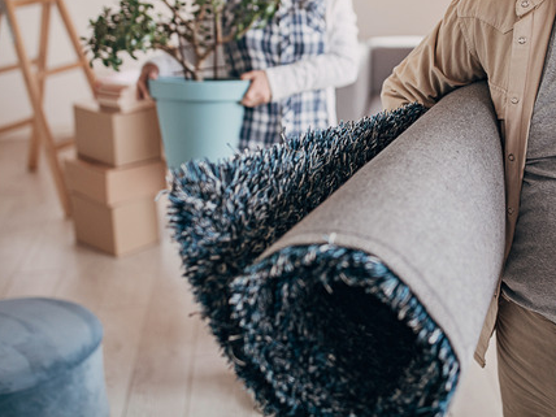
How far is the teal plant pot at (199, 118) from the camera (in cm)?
240.2
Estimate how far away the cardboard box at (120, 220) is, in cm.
376.0
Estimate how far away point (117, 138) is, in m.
3.684
